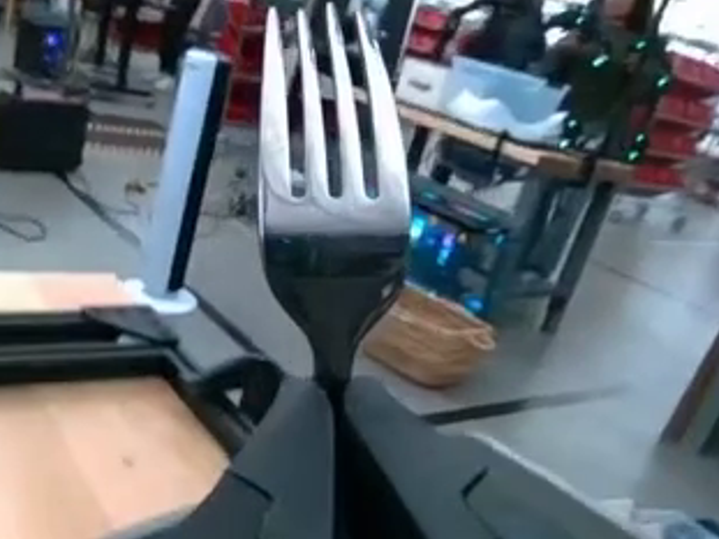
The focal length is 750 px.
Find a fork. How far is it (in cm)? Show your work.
Location: (331, 230)
Opposite edges: (260, 201), (408, 201)
Size in the image = 408 - 260 = 148 px
Physical size ~ 2.1 cm
Depth = focal length * physical size / size in the image = 750 * 2.1 / 148 = 10.6 cm
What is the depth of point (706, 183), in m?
4.737
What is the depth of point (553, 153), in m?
3.044
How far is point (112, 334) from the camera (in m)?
0.588
